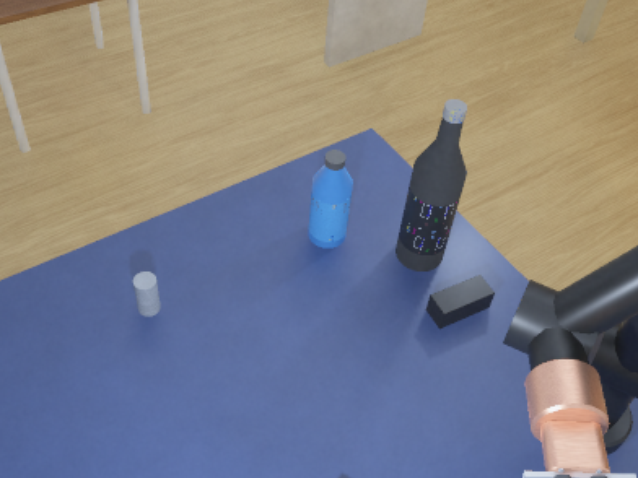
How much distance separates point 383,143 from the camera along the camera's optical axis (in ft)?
4.57

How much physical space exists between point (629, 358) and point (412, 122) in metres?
1.72

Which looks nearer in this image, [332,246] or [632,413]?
[632,413]

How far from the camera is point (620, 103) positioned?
2669mm

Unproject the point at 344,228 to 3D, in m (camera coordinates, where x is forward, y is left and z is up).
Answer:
(1.207, -0.040, 0.017)

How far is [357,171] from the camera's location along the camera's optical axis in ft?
4.40

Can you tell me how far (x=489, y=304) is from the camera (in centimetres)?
115.9

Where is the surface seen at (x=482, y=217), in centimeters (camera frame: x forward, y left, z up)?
(226.7, -48.3, 6.5)

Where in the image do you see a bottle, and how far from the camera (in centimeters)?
(433, 194), 107.5 centimeters

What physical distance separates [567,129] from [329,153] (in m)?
1.67

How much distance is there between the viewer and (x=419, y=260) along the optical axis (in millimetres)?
1186

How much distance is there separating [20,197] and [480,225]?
1.31 m

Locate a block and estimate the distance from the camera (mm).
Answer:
(459,301), 1124 mm

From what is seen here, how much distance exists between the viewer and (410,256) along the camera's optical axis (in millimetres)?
1186

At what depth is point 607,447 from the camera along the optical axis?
99.7cm

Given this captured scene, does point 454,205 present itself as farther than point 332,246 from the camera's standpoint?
No

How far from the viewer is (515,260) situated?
216.5cm

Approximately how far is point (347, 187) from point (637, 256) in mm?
485

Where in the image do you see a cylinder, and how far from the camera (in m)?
(147, 293), 1.080 m
